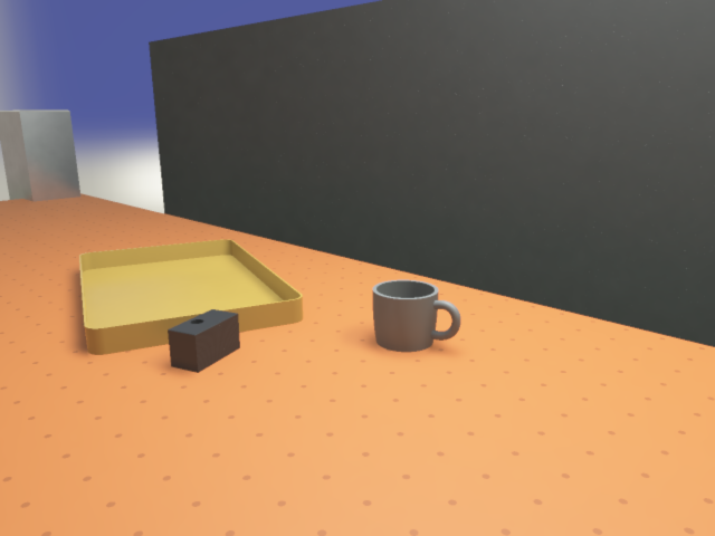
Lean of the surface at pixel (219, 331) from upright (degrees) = 1°
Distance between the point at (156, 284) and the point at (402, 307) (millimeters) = 439 millimetres
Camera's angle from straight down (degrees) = 75°
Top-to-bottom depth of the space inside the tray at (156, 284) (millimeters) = 28 millimetres
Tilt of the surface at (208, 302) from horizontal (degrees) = 0°
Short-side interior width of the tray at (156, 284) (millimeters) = 246 millimetres
